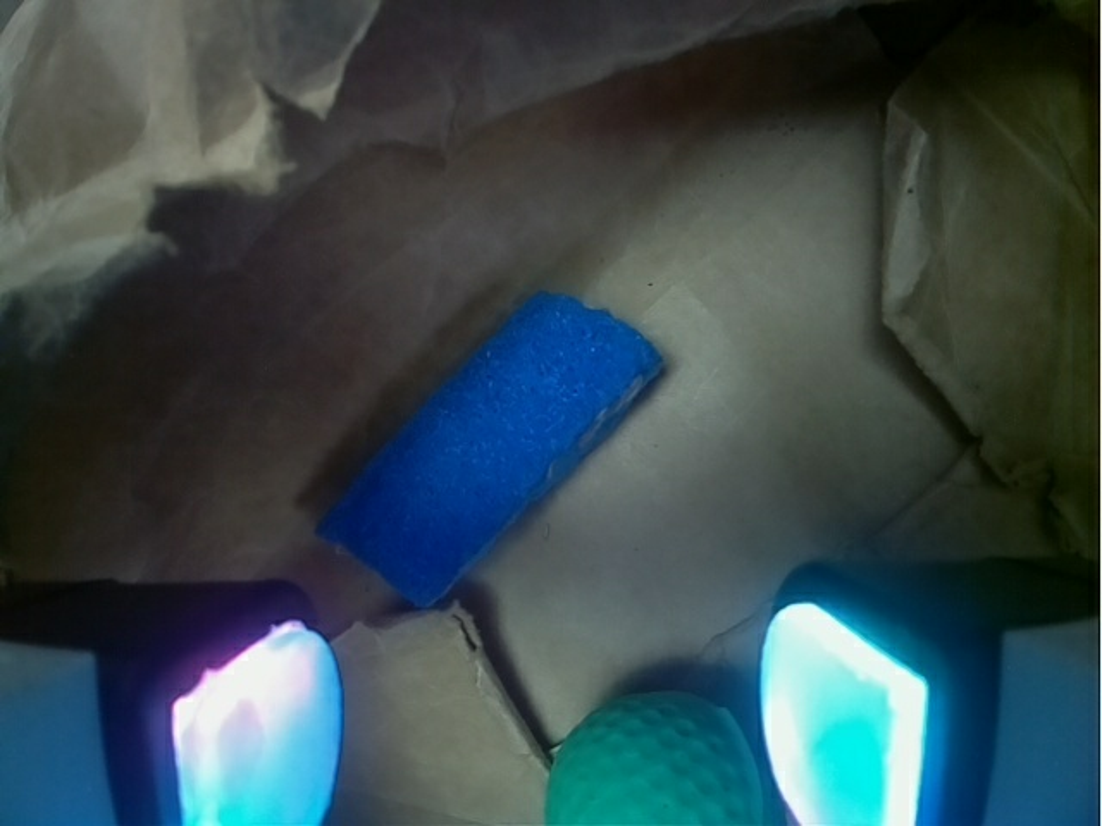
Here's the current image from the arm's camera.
- How long is it, the blue sponge @ <553, 382>? Answer in a sentence.
- My estimate is 6.7 centimetres.
- What width must the gripper clear to close on the blue sponge @ <553, 382>? Tell me briefly.
- Looks like 2.7 centimetres.
